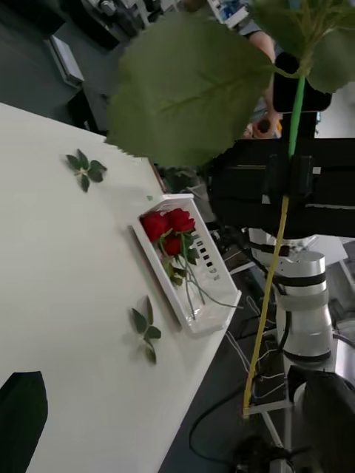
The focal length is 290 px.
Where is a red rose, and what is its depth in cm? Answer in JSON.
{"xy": [154, 225], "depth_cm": 73.6}
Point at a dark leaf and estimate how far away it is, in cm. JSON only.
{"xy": [140, 324], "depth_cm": 61.3}
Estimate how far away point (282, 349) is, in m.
0.410
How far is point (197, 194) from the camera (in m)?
2.118
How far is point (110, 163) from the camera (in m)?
0.818
